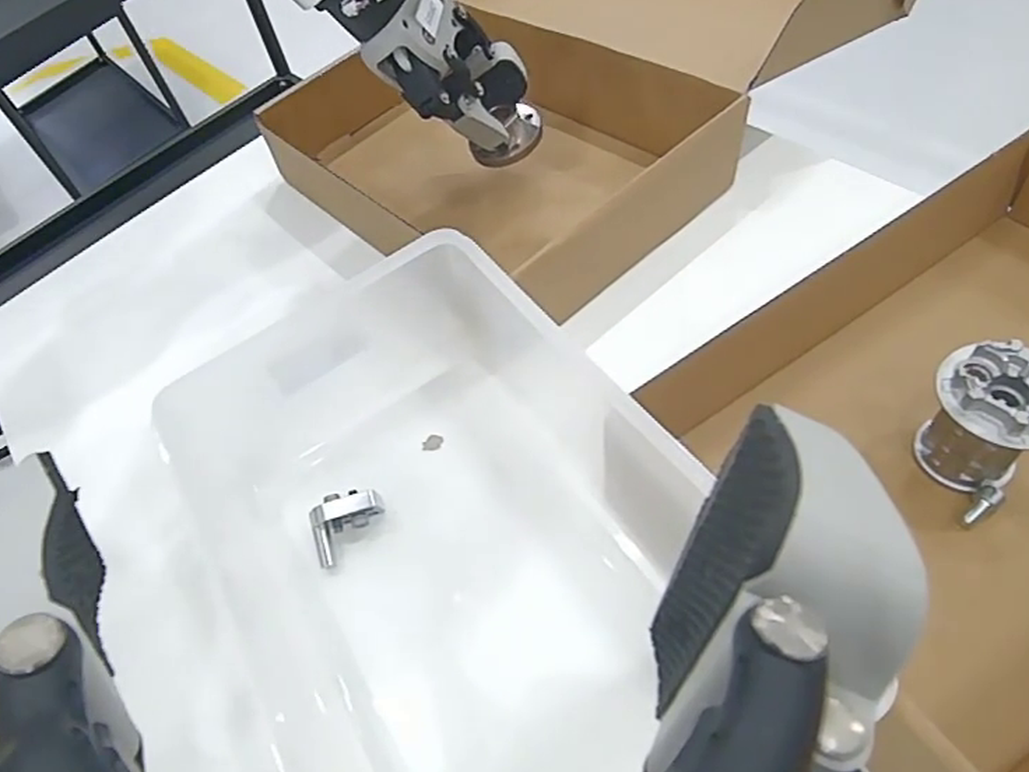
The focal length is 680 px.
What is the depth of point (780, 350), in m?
0.371
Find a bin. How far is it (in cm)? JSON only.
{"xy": [627, 418], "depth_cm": 28.8}
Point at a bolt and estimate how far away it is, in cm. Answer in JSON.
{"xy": [983, 504], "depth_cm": 30.5}
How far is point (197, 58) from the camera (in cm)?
226.4
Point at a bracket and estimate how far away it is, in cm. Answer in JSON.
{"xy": [344, 519], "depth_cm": 38.2}
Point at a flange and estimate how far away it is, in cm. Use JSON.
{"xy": [515, 141], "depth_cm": 50.2}
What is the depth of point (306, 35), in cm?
203.4
